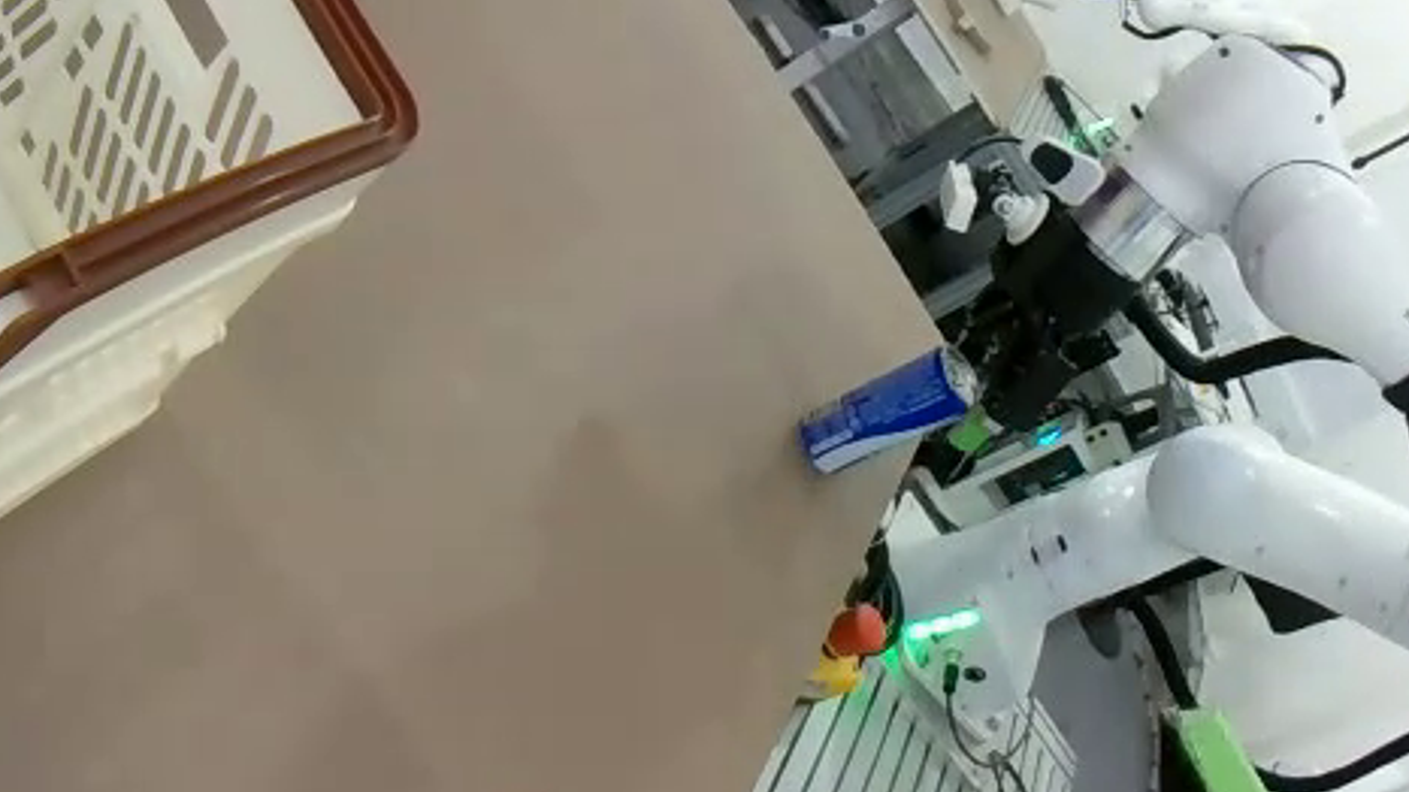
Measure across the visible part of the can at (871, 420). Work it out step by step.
Physical size ≈ 13.3 cm
Endpoints: (809, 452), (971, 371)
Apparent size = √((971 - 809)² + (452 - 371)²) = 181 px
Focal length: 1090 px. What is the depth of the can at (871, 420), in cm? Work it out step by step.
Distance from the camera = focal length × physical size / apparent size = 1090 × 13.3 / 181 = 80.1 cm
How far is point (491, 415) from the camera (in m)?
0.55
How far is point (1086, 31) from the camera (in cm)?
389.4
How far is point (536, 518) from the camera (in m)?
0.55
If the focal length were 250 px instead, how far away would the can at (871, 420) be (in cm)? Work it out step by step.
Distance from the camera = focal length × physical size / apparent size = 250 × 13.3 / 181 = 18.4 cm
